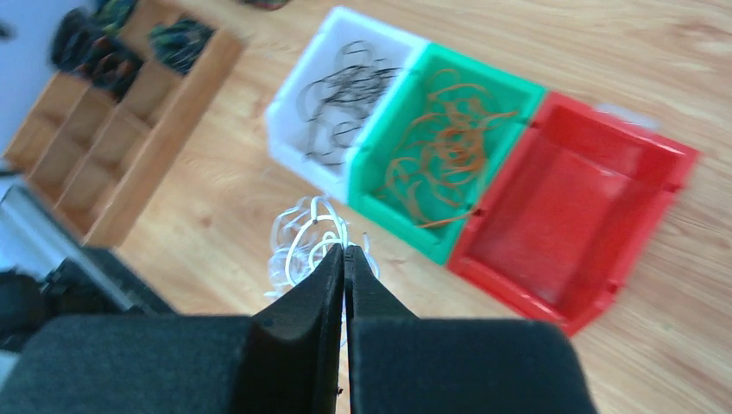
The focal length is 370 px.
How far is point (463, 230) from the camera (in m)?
0.318
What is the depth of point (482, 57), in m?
0.425
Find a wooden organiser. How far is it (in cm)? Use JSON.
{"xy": [95, 147], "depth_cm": 52.4}
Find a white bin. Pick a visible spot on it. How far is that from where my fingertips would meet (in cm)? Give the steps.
Where the fingertips would meet: at (347, 253), depth ≈ 14.9 cm
White bin: at (346, 28), depth ≈ 41.3 cm
Ahead = object depth - fingertip depth = 41.3 - 14.9 = 26.4 cm
Right of the fingertips ≈ -1.2 cm
Down from the fingertips ≈ -21.7 cm
Straight-line distance = sqrt(ahead^2 + right^2 + down^2) = sqrt(26.4^2 + (-1.2)^2 + (-21.7)^2) = 34.2 cm
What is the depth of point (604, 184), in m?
0.358
